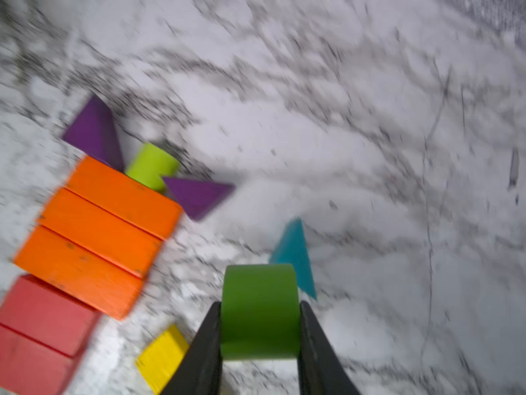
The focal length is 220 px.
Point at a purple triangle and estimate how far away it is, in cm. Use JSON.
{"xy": [199, 196], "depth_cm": 16.7}
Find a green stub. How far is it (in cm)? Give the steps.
Pixel: (260, 313)
Opposite edges: (220, 312), (299, 312)
Size in the image = 299 - 220 = 79 px
Physical size ≈ 3.0 cm
Distance = focal length * physical size / size in the image = 220 * 3.0 / 79 = 8.4 cm
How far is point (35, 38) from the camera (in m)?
0.209
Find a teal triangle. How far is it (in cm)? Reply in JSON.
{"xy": [291, 251], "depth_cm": 16.6}
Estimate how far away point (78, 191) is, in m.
0.173
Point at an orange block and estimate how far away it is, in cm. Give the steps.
Pixel: (98, 183)
Opposite edges: (74, 170), (176, 225)
Size in the image = sqrt((176 - 74)^2 + (225 - 170)^2) = 116 px
Physical size ≈ 9.0 cm
Distance = focal length * physical size / size in the image = 220 * 9.0 / 116 = 17.1 cm
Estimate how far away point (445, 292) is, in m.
0.203
